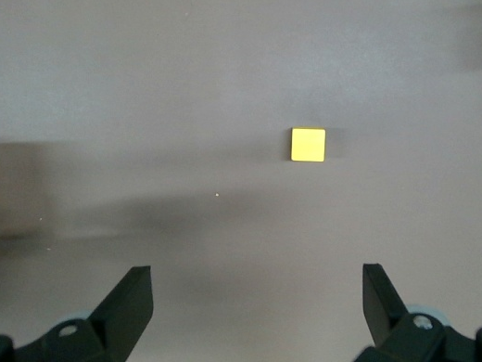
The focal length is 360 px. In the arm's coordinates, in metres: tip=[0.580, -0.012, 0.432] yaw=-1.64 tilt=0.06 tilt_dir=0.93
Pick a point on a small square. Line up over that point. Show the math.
Small square: pixel (309, 139)
Where the gripper would land: (284, 154)
Error right in the image ~ 0.038 m
Error up in the image ~ 0.028 m
Image right, in the arm's axes = (cos(yaw), sin(yaw)) = (cos(-1.64), sin(-1.64)) = (-0.069, -0.998)
Image up, in the arm's axes = (-sin(yaw), cos(yaw)) = (0.998, -0.069)
Move = error right * image right + error up * image up = 0.038 * (-0.069, -0.998) + 0.028 * (0.998, -0.069) = (0.025, -0.040) m
Goal = tip + move = (0.580, -0.012) + (0.025, -0.040) = (0.605, -0.052) m
Distance to move = sqrt(0.025**2 + (-0.040)**2) = 0.047 m
Lined up before the move (within 0.02 m)? 0.047 >= 0.02, so no
